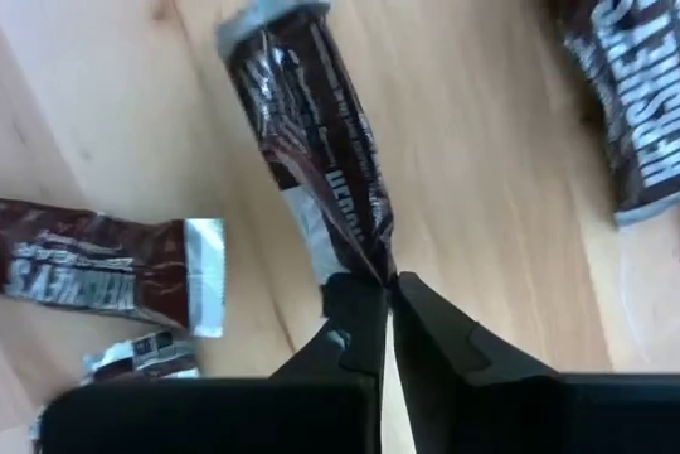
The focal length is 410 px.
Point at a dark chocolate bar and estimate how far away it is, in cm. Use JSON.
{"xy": [69, 259], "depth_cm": 10.6}
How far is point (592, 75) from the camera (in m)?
0.104
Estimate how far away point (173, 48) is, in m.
0.109
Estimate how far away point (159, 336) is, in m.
0.114
